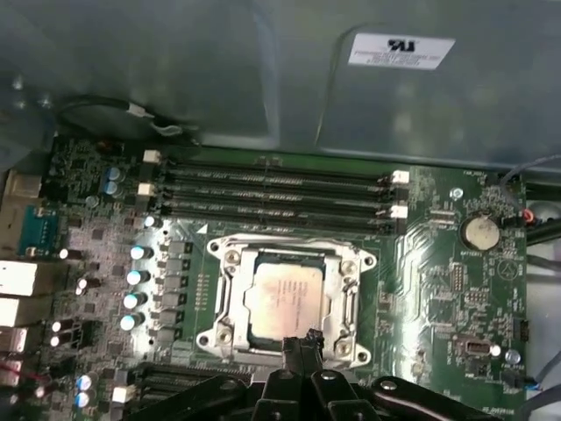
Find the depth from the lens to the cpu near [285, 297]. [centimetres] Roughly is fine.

Roughly 20 cm

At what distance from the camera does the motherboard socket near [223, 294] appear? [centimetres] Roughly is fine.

Roughly 21 cm

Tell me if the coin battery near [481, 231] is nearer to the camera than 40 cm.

Yep

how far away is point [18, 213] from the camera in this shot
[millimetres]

Roughly 203 mm

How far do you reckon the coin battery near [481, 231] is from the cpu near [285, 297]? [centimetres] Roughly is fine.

Roughly 12 cm

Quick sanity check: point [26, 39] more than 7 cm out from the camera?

Yep

